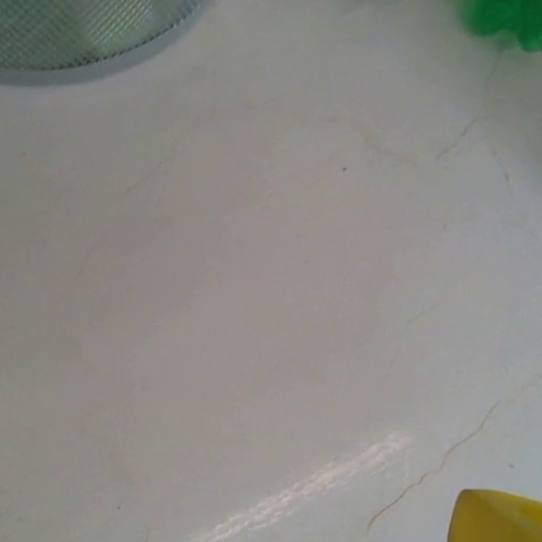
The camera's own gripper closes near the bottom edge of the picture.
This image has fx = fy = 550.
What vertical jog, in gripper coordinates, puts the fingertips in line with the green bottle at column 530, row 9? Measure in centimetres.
up 9.2 centimetres
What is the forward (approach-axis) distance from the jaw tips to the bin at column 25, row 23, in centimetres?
14.9 centimetres
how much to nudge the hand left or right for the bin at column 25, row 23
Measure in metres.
left 0.062 metres
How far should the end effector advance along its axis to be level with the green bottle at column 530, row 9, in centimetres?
23.8 centimetres
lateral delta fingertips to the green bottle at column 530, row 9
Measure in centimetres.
right 16.2 centimetres
